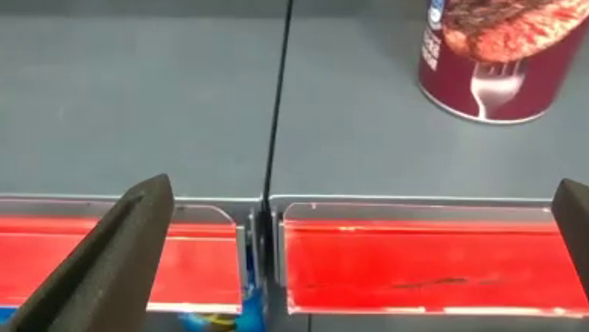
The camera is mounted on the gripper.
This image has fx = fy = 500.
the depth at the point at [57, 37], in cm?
In this image, the depth of the point at [57, 37] is roughly 27.2 centimeters.
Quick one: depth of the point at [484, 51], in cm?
Seen from the camera, the point at [484, 51] lies at a depth of 20.1 centimeters.
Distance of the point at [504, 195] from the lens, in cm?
Measured from the camera, the point at [504, 195] is 19.1 centimeters away.
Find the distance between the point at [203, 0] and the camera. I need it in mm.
The depth of the point at [203, 0] is 288 millimeters.
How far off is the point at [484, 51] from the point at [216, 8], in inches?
Between the point at [216, 8] and the point at [484, 51], the distance is 5.8 inches.
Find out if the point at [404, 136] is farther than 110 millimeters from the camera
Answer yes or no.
yes
